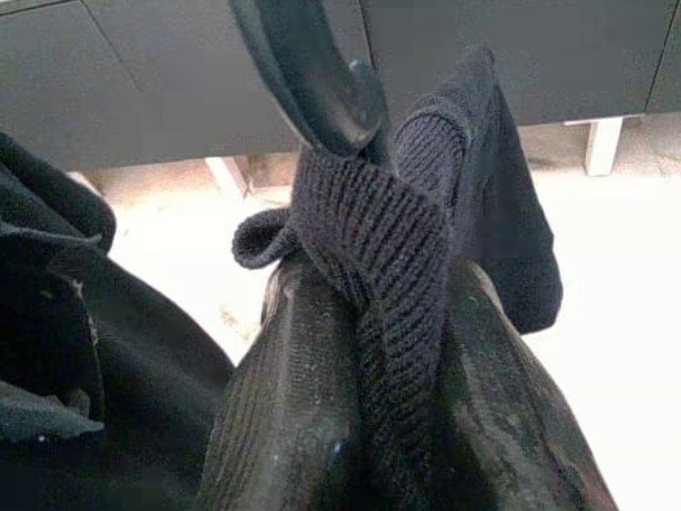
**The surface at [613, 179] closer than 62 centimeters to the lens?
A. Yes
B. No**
B.

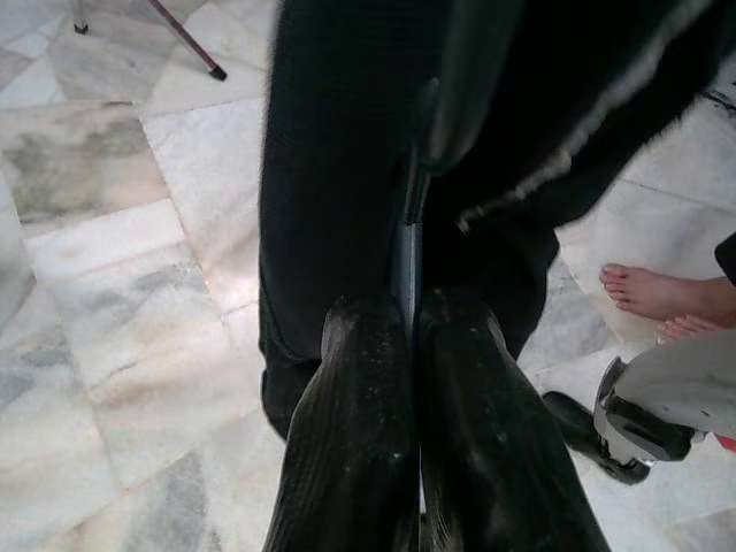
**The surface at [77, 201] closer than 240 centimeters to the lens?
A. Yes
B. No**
A.

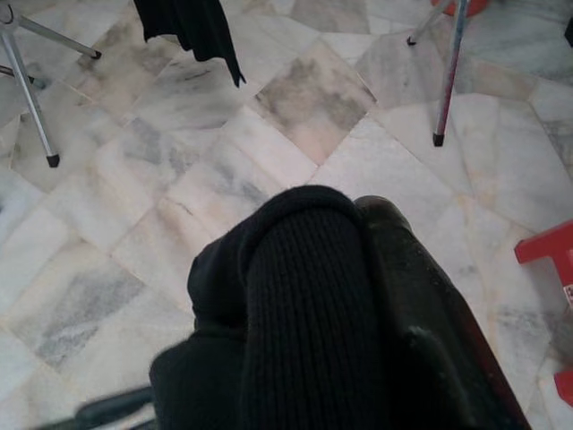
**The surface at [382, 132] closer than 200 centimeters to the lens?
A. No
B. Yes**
B.

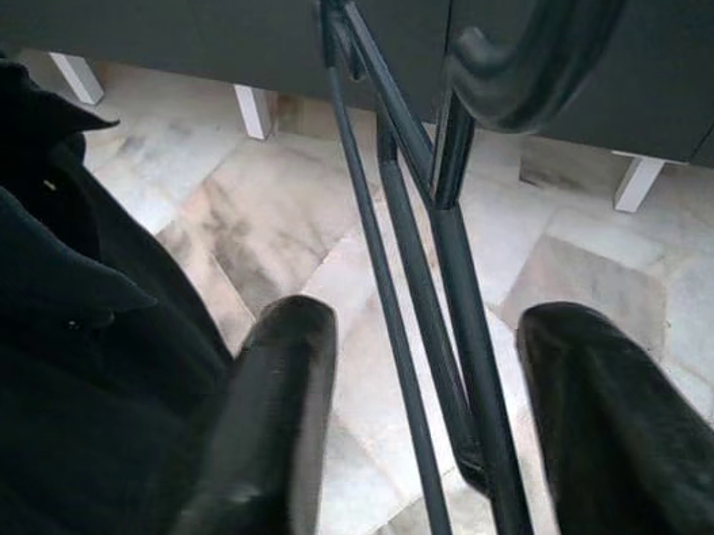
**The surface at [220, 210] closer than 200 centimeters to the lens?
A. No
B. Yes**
B.

